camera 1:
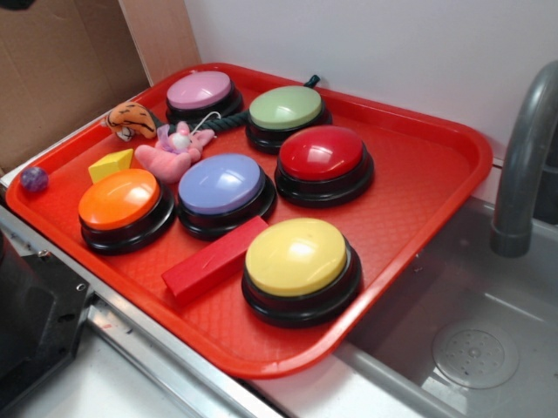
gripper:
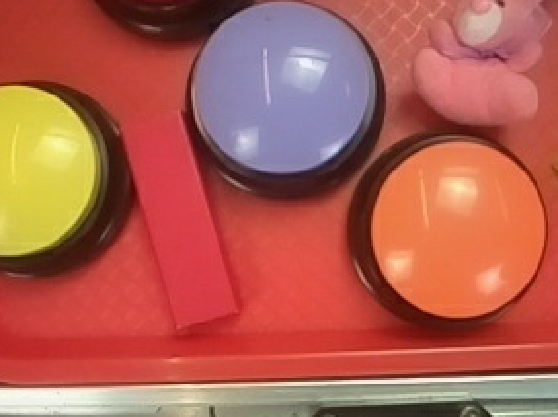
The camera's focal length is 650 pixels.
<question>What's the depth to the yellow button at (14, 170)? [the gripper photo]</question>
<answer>Maybe 26.4 centimetres.</answer>
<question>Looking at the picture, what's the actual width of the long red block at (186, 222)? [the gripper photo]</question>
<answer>roughly 3.0 centimetres</answer>
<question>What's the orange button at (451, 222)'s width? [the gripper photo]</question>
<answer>Approximately 8.3 centimetres.</answer>
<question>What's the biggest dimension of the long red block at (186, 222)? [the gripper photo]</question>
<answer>It comes to about 9.5 centimetres.</answer>
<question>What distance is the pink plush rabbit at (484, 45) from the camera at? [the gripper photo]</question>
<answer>That's 26.4 centimetres.</answer>
